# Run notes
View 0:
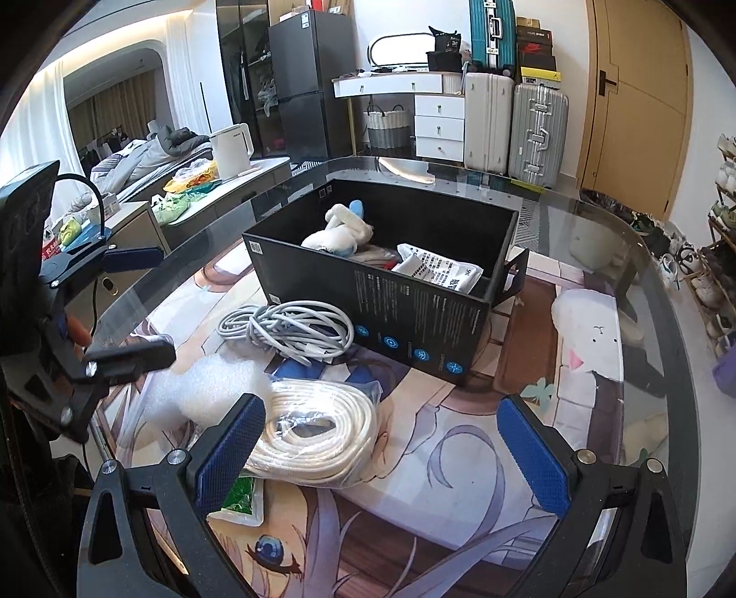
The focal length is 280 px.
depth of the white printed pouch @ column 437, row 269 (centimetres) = 20.4
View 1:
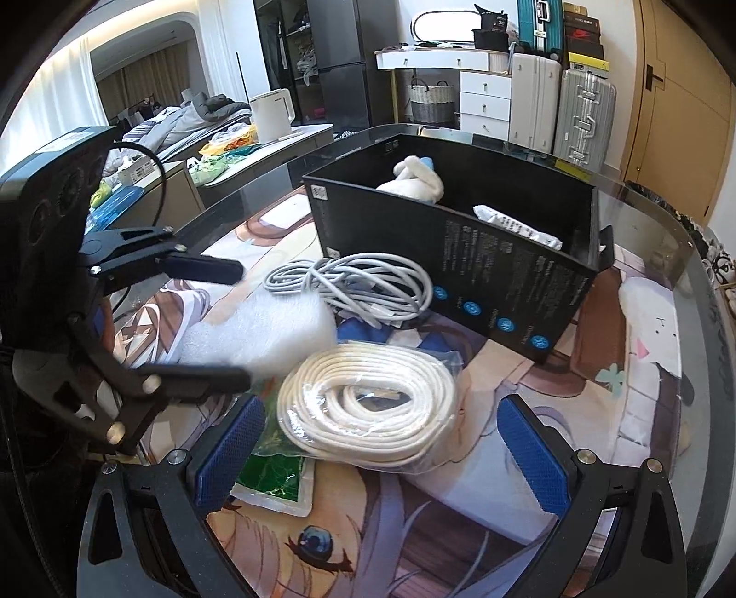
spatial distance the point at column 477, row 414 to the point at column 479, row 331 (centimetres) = 5.2
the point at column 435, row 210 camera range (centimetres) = 12.4
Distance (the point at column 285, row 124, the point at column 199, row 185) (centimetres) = 45.3
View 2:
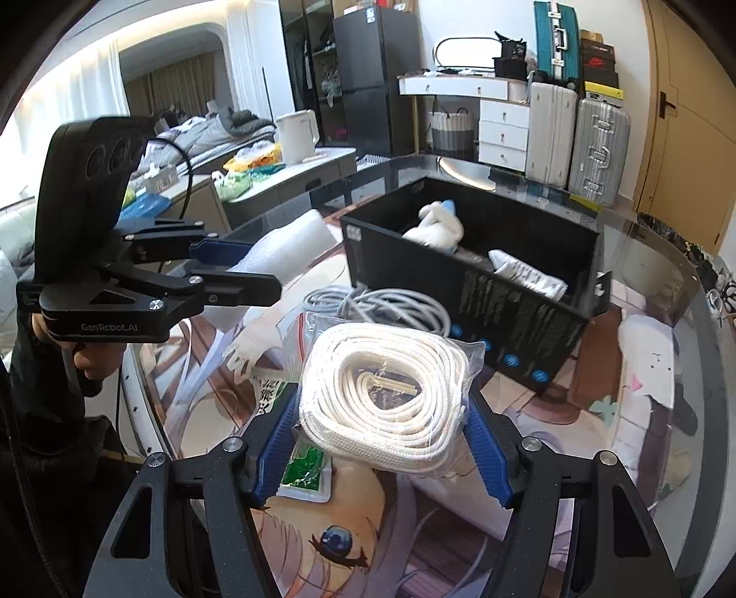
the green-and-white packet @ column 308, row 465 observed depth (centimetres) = 14.3
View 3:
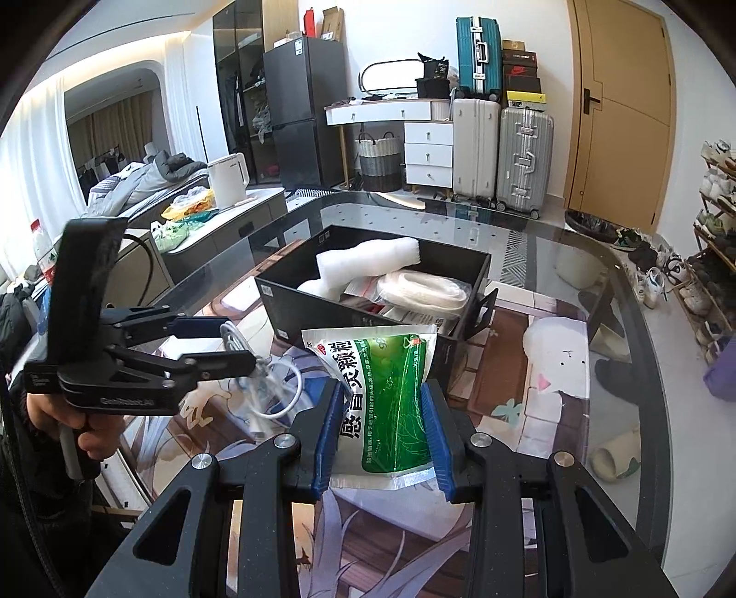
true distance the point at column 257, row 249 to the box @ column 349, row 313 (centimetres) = 34.9
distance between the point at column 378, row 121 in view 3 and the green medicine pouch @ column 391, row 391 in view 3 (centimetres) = 213.0
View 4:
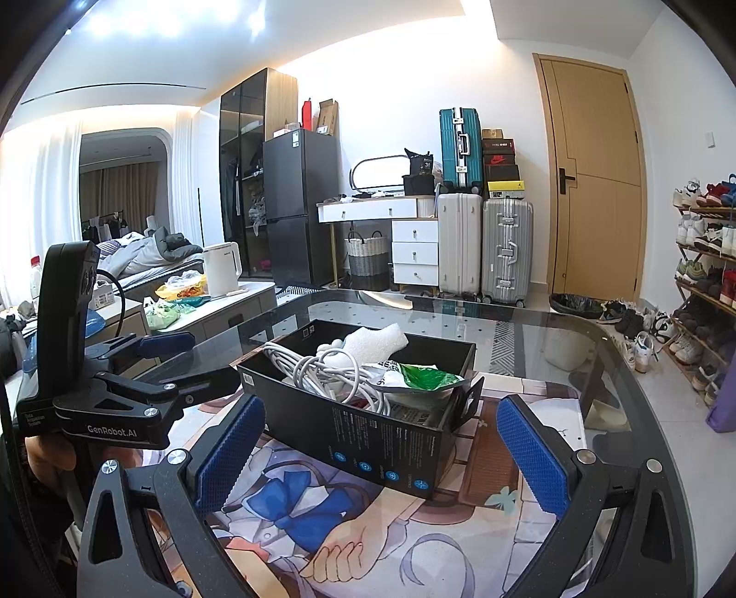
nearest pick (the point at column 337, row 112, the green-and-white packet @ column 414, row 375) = green-and-white packet @ column 414, row 375
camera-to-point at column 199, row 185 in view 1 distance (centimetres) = 70.1
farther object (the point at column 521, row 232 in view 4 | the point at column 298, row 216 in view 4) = point at column 298, row 216 in view 4
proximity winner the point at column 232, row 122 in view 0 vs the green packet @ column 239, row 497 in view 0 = green packet @ column 239, row 497 in view 0
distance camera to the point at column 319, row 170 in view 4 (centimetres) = 219.6
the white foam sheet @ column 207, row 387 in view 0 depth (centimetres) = 13.1
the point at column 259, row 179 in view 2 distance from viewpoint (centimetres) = 90.3
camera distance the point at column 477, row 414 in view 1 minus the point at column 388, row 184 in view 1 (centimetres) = -3.6
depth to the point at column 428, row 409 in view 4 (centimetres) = 19.8
